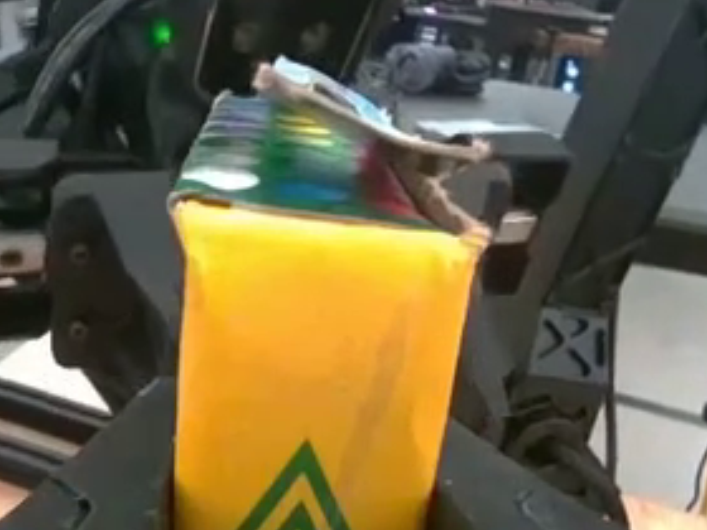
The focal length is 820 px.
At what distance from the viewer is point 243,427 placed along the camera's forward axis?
0.240 feet

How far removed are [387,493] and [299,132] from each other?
0.044 m

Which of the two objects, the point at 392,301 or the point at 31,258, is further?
the point at 31,258

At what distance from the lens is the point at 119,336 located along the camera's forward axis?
20.1 cm

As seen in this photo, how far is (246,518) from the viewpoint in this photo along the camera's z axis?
0.244 feet

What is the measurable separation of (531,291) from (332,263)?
32.2cm

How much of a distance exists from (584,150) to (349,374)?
0.322m

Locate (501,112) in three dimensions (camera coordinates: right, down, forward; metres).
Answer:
(0.166, -0.178, 1.003)

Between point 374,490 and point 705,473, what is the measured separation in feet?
3.715

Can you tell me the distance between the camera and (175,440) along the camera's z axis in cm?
8.0

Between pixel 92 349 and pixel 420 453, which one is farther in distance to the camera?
pixel 92 349

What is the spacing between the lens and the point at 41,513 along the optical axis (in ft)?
0.209

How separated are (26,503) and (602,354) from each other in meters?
0.358

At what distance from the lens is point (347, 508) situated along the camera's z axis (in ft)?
0.248

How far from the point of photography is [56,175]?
19.3 centimetres

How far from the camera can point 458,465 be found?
8.1 centimetres

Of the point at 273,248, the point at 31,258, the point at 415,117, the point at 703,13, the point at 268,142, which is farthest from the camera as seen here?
the point at 415,117

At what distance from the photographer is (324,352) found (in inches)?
2.87

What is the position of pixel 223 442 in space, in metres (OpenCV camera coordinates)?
(-0.012, 0.016, 0.073)

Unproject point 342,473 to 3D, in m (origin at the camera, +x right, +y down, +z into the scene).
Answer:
(-0.001, 0.019, 0.075)

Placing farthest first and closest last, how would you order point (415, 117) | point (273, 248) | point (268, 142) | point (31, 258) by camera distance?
point (415, 117) → point (31, 258) → point (268, 142) → point (273, 248)

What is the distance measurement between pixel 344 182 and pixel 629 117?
301mm

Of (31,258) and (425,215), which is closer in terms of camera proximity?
(425,215)
